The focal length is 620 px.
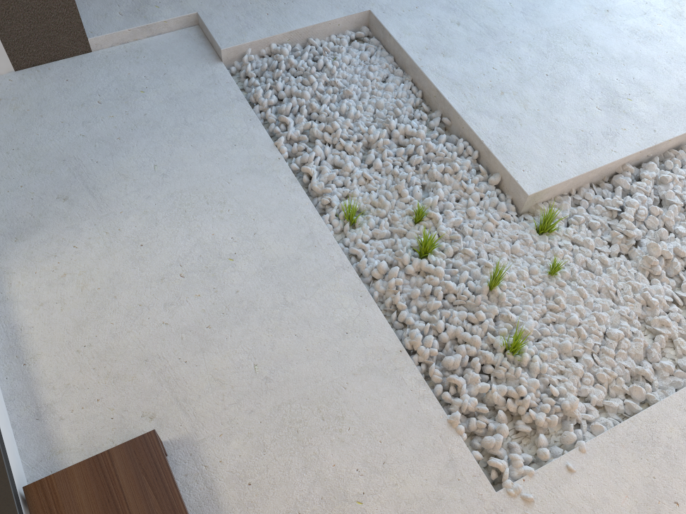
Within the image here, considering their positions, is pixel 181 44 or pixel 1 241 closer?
pixel 1 241

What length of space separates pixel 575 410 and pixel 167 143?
174 centimetres

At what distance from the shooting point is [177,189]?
2.29 meters

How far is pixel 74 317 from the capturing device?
1.95 m

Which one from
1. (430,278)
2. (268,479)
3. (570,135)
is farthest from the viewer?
(570,135)

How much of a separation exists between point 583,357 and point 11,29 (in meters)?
2.42

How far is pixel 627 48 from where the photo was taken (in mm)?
2836

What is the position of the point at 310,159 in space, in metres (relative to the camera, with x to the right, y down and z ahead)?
(-0.12, -0.37, 2.40)

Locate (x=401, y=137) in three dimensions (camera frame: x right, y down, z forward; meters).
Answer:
(0.23, -0.47, 2.53)

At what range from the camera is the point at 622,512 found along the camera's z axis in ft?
5.52

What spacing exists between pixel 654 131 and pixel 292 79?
1.47m

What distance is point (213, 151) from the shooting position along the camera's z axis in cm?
241

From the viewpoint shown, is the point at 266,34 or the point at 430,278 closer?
the point at 430,278

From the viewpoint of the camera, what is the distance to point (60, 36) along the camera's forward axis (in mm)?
2595

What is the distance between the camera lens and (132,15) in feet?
9.05

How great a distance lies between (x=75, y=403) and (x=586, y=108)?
220 cm

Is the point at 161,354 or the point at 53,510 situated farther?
the point at 161,354

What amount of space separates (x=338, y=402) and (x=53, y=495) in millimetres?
802

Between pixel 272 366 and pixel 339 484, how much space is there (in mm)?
418

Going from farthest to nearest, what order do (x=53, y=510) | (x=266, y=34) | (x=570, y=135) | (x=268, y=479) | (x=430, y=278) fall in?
1. (x=266, y=34)
2. (x=570, y=135)
3. (x=430, y=278)
4. (x=268, y=479)
5. (x=53, y=510)

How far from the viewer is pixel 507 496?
5.56 ft

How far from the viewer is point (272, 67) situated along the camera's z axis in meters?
2.72

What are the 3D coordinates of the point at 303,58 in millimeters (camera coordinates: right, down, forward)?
(-167, -836, 2741)
